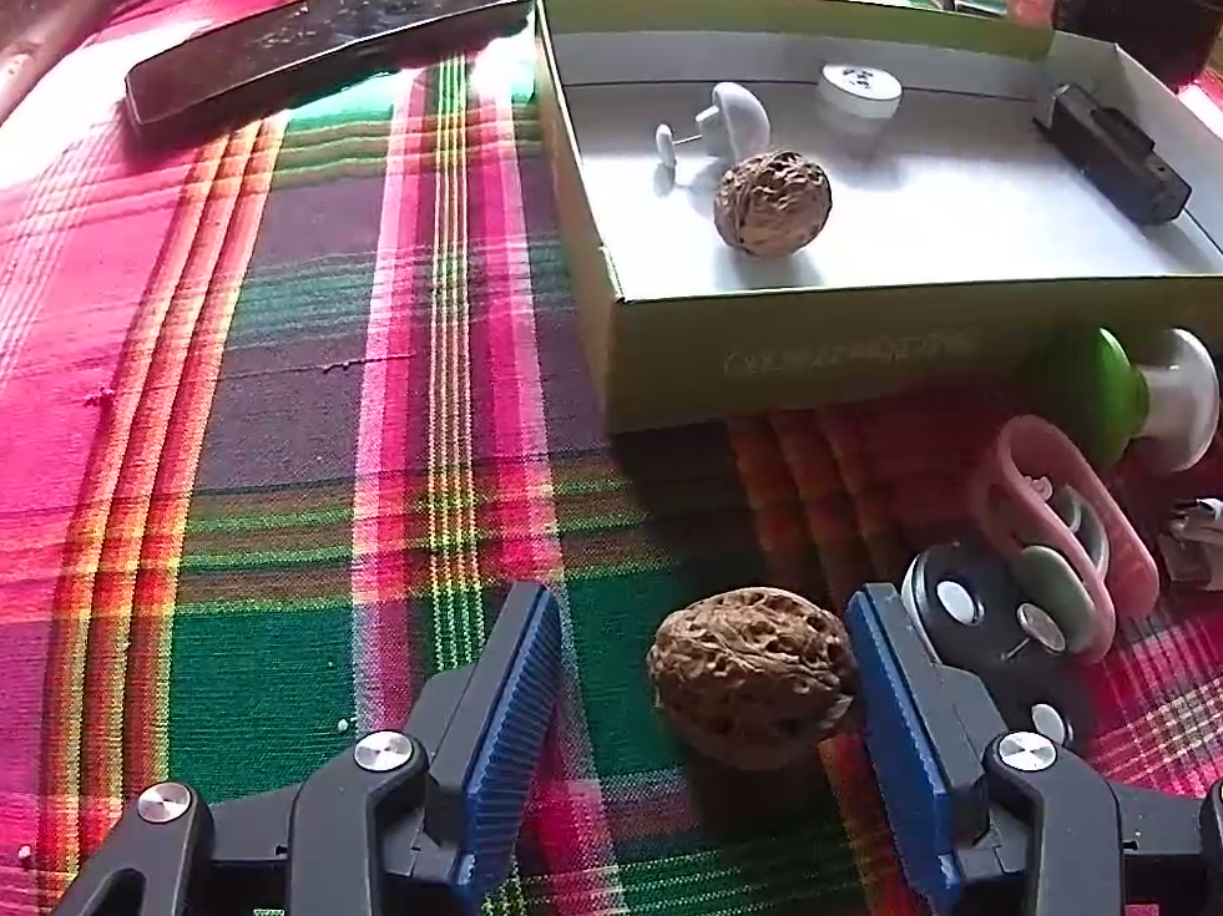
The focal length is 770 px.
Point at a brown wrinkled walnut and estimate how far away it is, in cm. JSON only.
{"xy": [752, 667], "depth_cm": 10.2}
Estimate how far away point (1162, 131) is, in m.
0.254
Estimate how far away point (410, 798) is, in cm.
7.1
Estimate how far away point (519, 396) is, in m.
0.156
